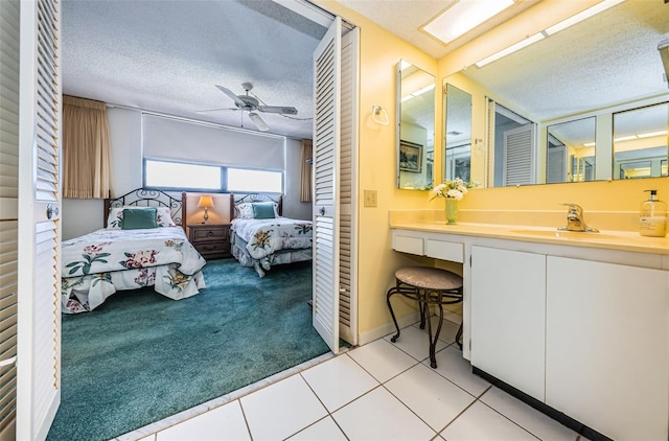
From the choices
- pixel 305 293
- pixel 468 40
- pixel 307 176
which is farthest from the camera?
pixel 307 176

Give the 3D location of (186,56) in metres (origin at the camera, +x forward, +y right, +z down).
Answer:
(2.51, -1.55, -1.72)

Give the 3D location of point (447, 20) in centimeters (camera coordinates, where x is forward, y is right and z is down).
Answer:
(170, 81, -143)

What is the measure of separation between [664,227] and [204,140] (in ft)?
17.7

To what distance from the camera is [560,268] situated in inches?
40.5

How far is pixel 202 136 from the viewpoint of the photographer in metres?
4.42

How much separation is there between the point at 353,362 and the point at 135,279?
232 cm

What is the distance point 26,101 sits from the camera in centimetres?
76

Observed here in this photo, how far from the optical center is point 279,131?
494cm

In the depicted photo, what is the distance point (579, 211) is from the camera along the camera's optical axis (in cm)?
137

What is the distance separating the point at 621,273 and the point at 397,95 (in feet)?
5.23

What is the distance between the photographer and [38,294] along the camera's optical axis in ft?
2.91

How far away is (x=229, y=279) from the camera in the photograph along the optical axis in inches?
124

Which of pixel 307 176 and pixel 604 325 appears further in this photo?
pixel 307 176

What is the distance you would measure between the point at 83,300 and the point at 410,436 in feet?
9.33

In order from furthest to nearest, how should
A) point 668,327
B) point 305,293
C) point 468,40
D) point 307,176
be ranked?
point 307,176
point 305,293
point 468,40
point 668,327

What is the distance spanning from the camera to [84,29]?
84.4 inches

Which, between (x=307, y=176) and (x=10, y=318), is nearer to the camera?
(x=10, y=318)

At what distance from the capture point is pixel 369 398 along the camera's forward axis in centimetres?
124

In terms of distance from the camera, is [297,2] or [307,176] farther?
[307,176]

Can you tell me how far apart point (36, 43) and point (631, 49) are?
8.84 ft

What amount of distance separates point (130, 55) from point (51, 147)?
2293 millimetres

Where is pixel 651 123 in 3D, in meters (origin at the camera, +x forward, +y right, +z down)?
(1.27, 1.69, -0.52)
